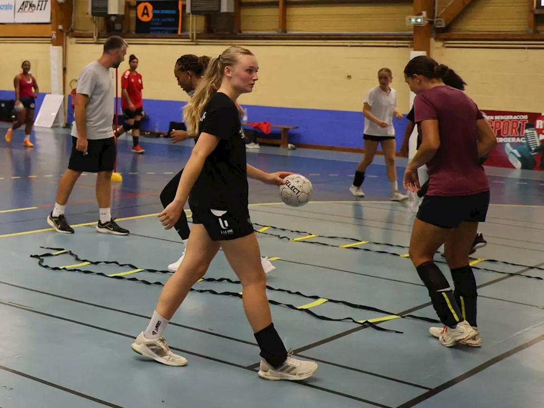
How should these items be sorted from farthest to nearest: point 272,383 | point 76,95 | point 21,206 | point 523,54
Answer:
point 523,54 > point 21,206 > point 76,95 > point 272,383

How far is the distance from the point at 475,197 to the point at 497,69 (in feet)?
43.1

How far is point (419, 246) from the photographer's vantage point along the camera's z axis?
521cm

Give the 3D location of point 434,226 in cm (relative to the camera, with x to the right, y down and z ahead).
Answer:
(105, 15, 510)

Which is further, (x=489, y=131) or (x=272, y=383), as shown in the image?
(x=489, y=131)

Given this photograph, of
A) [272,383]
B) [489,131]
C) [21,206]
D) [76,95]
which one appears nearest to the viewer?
[272,383]

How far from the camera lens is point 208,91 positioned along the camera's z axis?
4404mm

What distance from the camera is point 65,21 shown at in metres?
24.6

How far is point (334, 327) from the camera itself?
18.2 ft

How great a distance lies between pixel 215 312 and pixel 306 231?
3564 millimetres

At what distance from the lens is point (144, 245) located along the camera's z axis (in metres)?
8.18

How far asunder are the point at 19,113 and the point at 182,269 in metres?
15.0

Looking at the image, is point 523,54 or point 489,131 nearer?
point 489,131

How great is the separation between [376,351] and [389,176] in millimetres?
7271

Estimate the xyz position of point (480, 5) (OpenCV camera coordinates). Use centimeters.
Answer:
(466, -444, 1761)

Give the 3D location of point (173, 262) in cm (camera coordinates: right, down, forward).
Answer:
(-94, 55, 746)

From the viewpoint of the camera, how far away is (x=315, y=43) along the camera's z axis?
19.9m

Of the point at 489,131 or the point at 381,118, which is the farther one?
the point at 381,118

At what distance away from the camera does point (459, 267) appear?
17.7ft

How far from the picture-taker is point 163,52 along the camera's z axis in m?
22.7

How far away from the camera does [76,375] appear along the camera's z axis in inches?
174

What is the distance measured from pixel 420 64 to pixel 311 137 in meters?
15.2

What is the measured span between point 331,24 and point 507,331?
15.2 m
